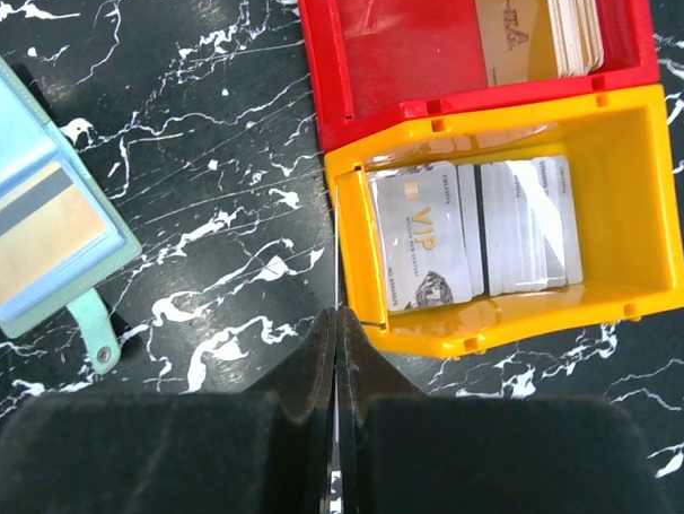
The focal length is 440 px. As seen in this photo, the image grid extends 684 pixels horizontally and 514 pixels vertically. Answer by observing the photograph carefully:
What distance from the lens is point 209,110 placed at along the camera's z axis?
29.4cm

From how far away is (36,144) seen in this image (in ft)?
0.908

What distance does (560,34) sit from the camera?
252mm

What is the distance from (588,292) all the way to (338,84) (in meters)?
0.193

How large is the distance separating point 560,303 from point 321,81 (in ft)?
0.618

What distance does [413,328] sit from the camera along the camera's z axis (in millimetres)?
251

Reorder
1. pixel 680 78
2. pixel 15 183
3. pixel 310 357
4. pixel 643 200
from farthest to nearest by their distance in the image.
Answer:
pixel 680 78, pixel 15 183, pixel 643 200, pixel 310 357

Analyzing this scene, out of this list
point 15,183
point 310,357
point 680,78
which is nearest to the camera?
point 310,357

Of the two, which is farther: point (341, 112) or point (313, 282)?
point (313, 282)

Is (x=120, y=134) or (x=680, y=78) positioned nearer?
(x=120, y=134)

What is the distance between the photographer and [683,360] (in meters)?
0.316

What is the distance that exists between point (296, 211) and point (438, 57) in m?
0.142

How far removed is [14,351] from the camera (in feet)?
0.943

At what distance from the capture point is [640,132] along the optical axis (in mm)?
235

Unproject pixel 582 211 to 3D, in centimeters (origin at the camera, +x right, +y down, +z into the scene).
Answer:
(15.9, -3.0, 29.1)

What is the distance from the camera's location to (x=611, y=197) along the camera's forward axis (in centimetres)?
26.3

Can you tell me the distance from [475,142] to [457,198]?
0.040m

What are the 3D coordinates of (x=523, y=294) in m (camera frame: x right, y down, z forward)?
(0.117, 0.024, 0.285)

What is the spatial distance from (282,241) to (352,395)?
228mm

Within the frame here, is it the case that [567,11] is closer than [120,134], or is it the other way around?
[567,11]

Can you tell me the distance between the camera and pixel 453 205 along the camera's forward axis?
279mm

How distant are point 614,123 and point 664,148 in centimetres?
3.1

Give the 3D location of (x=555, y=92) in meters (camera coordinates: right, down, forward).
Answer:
(0.109, -0.084, 0.225)
